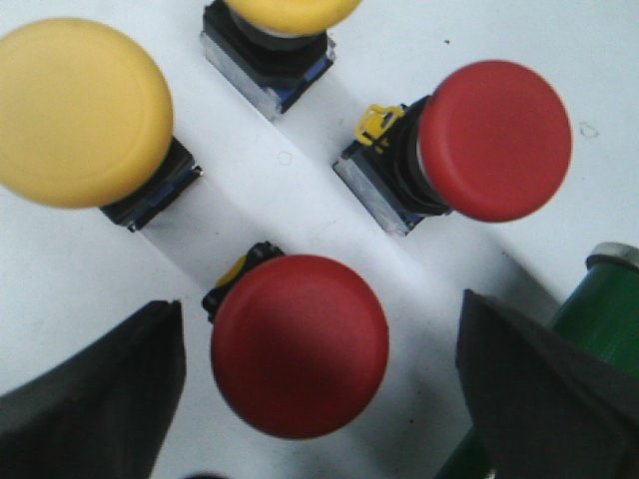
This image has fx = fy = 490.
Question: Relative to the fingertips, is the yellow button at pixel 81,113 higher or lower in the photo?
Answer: The yellow button at pixel 81,113 is higher in the photo.

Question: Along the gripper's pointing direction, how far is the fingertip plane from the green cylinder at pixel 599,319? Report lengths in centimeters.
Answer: 1.2 cm.

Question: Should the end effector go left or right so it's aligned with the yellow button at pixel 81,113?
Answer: I'm going with left.

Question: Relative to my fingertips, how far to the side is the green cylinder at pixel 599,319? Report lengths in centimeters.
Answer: 7.2 cm right, approximately.

